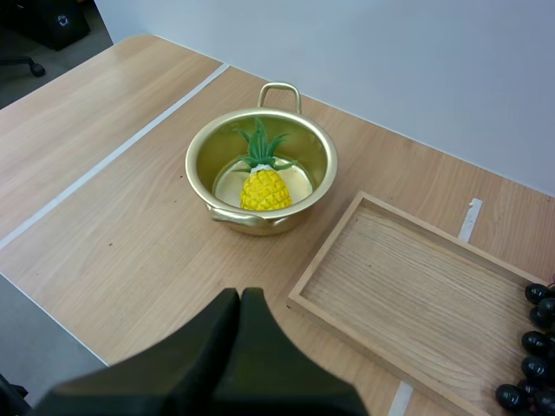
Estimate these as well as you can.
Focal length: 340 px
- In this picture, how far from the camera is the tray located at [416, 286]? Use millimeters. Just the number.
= 350
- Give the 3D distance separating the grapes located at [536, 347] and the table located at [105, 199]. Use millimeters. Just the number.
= 486
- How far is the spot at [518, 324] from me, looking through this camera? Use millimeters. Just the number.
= 328
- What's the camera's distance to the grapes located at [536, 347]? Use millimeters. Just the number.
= 297
